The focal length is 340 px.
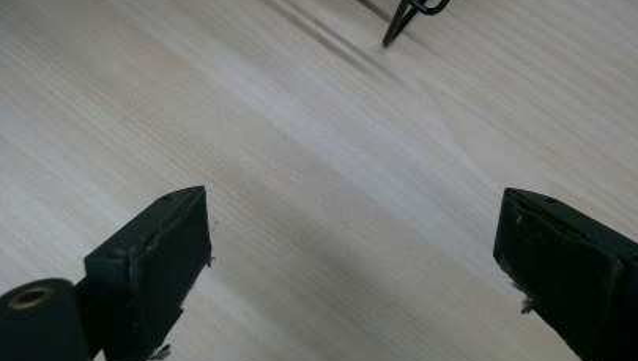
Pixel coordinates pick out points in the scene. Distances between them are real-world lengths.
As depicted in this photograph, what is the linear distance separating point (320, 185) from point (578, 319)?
113mm

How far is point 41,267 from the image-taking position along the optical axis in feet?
0.469

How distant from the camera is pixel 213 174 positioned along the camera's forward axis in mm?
161

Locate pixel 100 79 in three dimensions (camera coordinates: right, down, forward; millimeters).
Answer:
(-107, -49, 167)

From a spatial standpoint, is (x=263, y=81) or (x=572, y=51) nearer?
(x=263, y=81)

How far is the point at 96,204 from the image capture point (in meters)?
0.152

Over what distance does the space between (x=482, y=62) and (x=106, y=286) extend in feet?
0.671

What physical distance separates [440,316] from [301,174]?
0.300 ft

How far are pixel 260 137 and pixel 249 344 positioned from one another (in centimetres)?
9.3

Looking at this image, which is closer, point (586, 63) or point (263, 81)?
point (263, 81)

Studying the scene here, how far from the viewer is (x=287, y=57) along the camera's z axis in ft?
0.592

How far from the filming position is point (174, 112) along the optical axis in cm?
16.6

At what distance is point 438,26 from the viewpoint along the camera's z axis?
0.196 metres

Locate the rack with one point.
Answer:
[413,10]

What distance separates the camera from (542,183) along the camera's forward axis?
0.583 ft

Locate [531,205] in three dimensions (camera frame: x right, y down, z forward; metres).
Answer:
(0.051, 0.006, 0.081)

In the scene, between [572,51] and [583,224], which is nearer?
[583,224]

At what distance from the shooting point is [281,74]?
17.7cm
